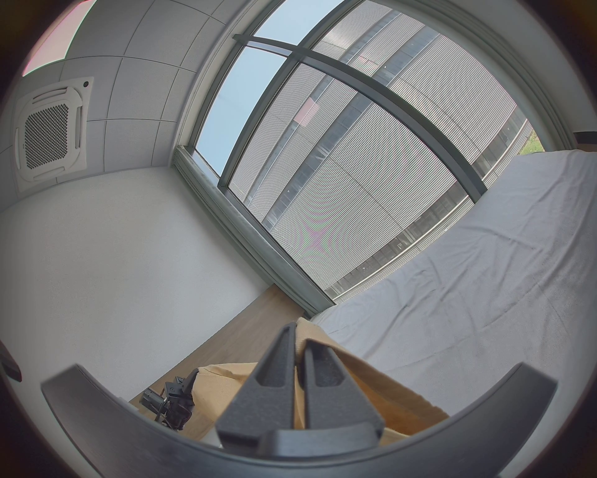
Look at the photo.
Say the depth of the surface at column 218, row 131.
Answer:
60.2 inches.
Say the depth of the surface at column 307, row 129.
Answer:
42.9 inches.
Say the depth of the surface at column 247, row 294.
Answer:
51.9 inches.
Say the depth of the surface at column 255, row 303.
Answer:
48.6 inches.
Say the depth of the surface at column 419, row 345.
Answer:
14.7 inches.
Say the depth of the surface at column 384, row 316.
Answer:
26.0 inches.
